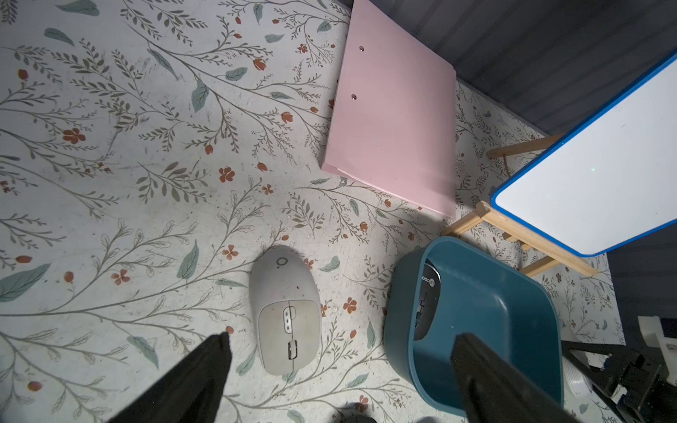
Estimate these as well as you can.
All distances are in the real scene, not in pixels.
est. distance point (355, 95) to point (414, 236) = 21 cm.
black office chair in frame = False.
